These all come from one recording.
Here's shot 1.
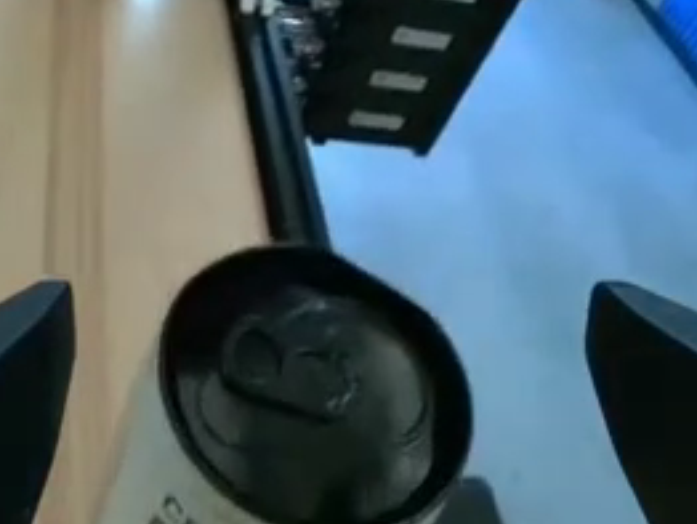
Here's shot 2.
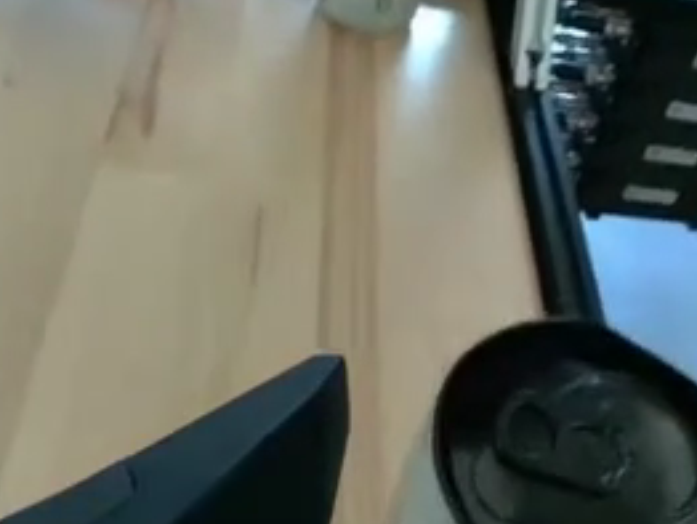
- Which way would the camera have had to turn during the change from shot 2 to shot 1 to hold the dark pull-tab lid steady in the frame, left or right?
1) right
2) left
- 2) left
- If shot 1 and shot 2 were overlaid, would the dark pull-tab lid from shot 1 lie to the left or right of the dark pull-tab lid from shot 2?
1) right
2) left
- 2) left
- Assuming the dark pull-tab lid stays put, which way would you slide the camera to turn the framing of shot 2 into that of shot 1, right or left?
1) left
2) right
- 2) right
